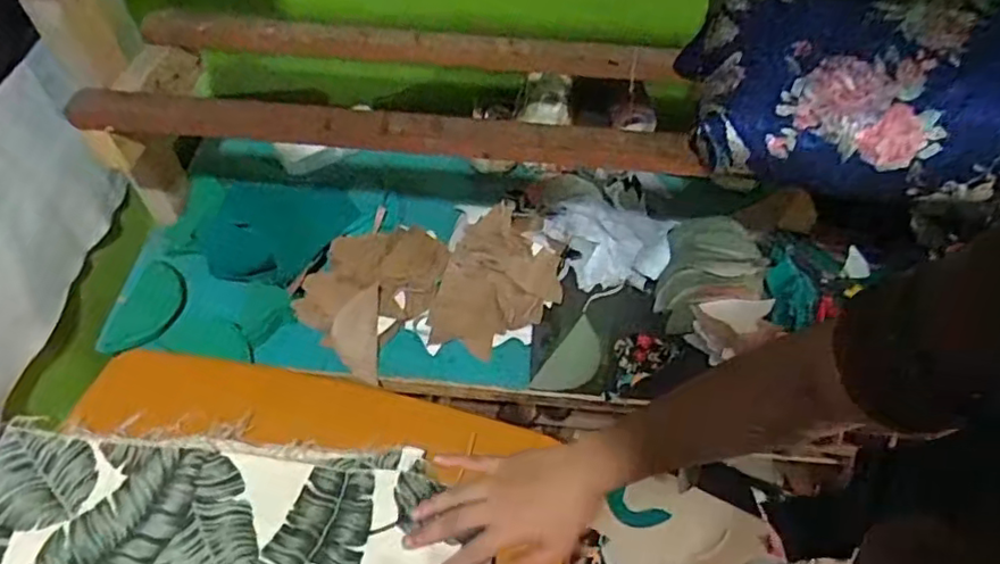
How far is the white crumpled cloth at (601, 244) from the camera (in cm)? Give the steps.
Edges: (544, 223), (676, 223)
Physical size ≈ 16.7 cm
Size in the image = 676 - 544 = 132 px
Focal length ≈ 680 px
Distance from the camera = focal length · physical size / size in the image = 680 · 16.7 / 132 = 86.0 cm
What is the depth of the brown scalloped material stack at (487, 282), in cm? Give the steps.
Edges: (431, 343), (554, 250)
Physical size ≈ 18.8 cm
Size in the image = √((554 - 431)² + (343 - 250)²) = 154 px
Distance from the camera = focal length · physical size / size in the image = 680 · 18.8 / 154 = 83.0 cm
